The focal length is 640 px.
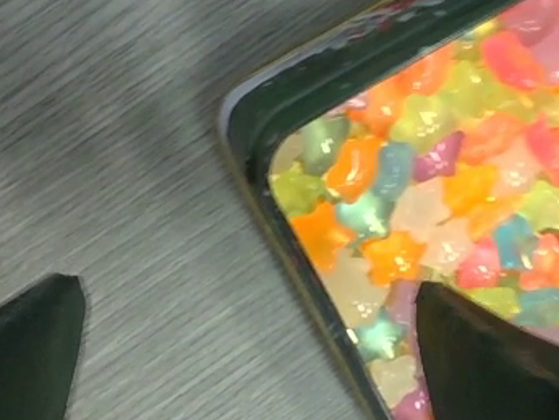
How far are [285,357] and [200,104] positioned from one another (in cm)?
9.6

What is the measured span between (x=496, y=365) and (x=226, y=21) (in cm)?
12.2

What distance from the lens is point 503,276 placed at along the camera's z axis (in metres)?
0.226

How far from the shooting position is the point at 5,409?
3.91 inches

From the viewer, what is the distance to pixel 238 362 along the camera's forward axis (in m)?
0.221

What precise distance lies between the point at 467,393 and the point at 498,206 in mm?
115

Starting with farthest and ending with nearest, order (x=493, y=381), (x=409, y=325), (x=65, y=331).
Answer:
(x=409, y=325) → (x=65, y=331) → (x=493, y=381)

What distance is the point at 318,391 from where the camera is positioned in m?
0.236

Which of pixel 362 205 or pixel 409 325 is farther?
pixel 409 325

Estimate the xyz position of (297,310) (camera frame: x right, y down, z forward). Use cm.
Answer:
(0.6, 3.5, 22.0)

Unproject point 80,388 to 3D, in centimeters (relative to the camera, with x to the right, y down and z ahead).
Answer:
(-6.6, 5.9, 20.8)

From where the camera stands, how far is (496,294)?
228mm

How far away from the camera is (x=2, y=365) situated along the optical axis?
0.098 m

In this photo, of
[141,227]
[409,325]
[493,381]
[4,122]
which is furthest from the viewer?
[409,325]

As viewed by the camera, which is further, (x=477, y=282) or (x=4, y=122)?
(x=477, y=282)

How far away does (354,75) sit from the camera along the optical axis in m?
0.141

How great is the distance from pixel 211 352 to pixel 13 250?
0.073 metres

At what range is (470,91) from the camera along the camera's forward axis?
0.632ft

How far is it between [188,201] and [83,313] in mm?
58

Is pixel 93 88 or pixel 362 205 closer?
pixel 93 88

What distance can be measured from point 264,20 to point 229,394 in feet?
0.420

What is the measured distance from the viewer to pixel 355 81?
141mm

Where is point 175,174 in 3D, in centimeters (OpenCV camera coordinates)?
(-3.1, -1.1, 19.1)
